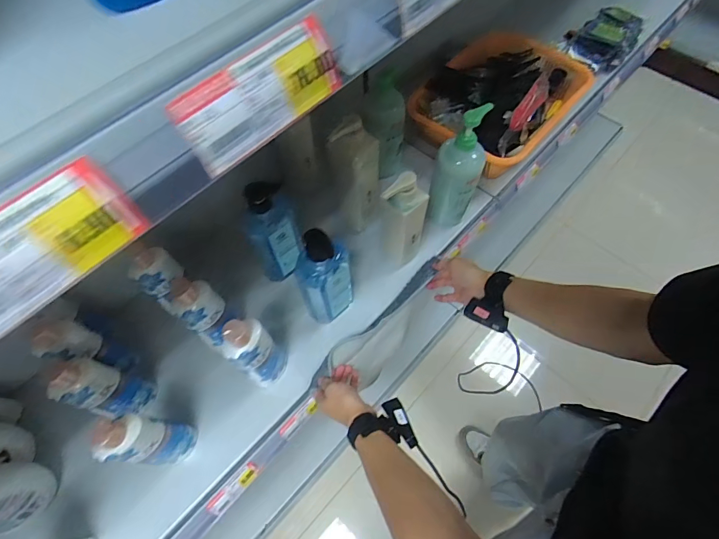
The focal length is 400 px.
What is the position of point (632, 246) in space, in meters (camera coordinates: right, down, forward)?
(1.574, -0.134, 2.317)

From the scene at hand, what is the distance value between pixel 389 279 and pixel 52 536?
26.78 inches

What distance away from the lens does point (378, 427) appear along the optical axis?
1.874 ft

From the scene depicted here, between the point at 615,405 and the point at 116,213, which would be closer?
the point at 116,213

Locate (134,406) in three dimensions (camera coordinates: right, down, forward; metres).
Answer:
(-0.363, 0.221, 0.648)

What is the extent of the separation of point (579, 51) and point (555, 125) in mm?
223

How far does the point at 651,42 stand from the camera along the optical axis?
1.073 meters

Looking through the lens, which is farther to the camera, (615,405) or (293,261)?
(615,405)

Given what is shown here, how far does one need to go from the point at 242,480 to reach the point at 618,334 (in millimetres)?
594

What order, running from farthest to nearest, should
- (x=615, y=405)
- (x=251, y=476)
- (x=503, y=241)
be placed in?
(x=503, y=241) → (x=615, y=405) → (x=251, y=476)

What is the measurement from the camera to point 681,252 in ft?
7.318

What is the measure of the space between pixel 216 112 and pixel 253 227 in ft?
1.542

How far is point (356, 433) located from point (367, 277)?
323mm

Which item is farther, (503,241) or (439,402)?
(503,241)

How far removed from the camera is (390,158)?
85.2cm

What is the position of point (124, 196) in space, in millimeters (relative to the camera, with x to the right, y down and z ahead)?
(-103, -32, 175)

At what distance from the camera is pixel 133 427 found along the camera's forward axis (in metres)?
0.510

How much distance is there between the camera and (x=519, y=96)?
85.3cm

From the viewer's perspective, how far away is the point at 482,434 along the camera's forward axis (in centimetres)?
129.4

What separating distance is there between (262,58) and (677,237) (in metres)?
2.703

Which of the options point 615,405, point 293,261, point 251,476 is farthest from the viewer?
point 615,405

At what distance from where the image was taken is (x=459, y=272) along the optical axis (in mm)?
700

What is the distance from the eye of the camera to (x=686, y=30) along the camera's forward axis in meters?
1.621
